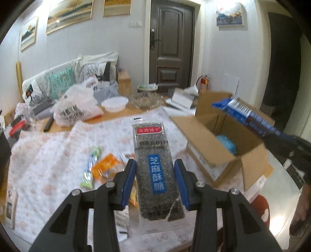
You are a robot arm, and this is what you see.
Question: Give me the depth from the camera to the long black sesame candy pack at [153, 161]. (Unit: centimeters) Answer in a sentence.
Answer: In camera coordinates, the long black sesame candy pack at [153, 161] has a depth of 13.2 centimeters.

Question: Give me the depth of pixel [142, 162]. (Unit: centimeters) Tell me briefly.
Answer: In camera coordinates, pixel [142, 162] has a depth of 13.2 centimeters.

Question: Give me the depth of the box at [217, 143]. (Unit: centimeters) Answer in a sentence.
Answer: In camera coordinates, the box at [217, 143] has a depth of 21.0 centimeters.

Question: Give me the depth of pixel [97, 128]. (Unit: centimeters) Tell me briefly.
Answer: In camera coordinates, pixel [97, 128] has a depth of 44.3 centimeters.

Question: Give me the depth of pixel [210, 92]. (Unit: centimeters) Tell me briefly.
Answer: In camera coordinates, pixel [210, 92] has a depth of 26.6 centimeters.

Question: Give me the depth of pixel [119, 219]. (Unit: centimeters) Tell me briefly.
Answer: In camera coordinates, pixel [119, 219] has a depth of 18.4 centimeters.

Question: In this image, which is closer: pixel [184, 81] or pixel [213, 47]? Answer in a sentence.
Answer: Looking at pixel [184, 81] and pixel [213, 47], what sits nearer the lens is pixel [213, 47].

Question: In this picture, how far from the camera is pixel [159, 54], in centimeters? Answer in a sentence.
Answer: Relative to the camera, pixel [159, 54] sits at a depth of 177.3 centimeters.

